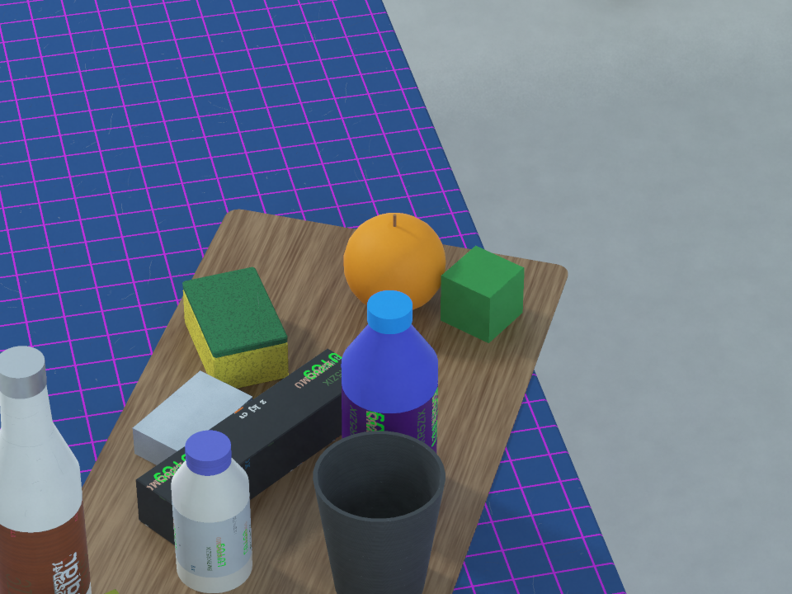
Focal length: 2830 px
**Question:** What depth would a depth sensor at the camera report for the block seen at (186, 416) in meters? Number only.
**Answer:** 2.00

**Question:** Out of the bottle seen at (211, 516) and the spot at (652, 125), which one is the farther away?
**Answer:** spot at (652, 125)

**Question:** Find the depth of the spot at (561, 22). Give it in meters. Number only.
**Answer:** 4.10

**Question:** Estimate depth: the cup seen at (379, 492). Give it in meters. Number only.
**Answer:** 1.90

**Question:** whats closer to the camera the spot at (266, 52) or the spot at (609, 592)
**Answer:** spot at (609, 592)

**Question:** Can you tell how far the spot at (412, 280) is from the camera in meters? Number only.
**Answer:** 2.08

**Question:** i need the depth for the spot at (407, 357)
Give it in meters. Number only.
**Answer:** 1.88

